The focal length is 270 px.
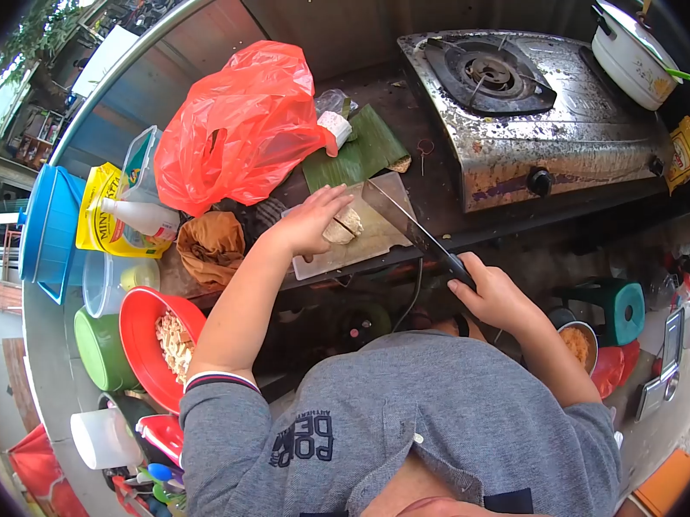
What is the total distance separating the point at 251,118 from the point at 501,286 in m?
0.34

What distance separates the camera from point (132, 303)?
1.716 ft

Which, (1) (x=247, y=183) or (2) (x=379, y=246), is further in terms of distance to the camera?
(2) (x=379, y=246)

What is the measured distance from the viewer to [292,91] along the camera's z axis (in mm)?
261

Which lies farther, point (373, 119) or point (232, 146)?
point (373, 119)

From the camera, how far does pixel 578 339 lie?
0.60 metres

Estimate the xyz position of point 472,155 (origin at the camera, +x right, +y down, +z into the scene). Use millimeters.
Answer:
(178, -145, 321)

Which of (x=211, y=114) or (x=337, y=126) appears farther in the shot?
(x=337, y=126)

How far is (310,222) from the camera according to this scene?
37.6cm

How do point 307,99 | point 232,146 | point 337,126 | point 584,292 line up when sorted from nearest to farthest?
1. point 232,146
2. point 307,99
3. point 337,126
4. point 584,292

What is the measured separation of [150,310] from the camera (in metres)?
0.57

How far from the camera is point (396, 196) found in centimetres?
45.4

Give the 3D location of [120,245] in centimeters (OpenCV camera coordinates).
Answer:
(-53.2, -3.5, 46.0)

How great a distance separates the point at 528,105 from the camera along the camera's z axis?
299 millimetres

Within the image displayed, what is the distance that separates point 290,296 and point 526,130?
1271mm

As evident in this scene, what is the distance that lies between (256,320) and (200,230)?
0.27 metres

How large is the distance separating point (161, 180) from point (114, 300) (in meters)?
0.42

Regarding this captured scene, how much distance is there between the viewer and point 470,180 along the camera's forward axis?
1.114 ft

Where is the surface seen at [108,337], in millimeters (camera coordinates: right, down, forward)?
(-699, 229, 522)

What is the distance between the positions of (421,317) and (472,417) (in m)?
1.04

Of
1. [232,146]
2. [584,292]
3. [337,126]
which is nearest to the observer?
[232,146]

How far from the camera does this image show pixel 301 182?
1.737ft

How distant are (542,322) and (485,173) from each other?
0.22m
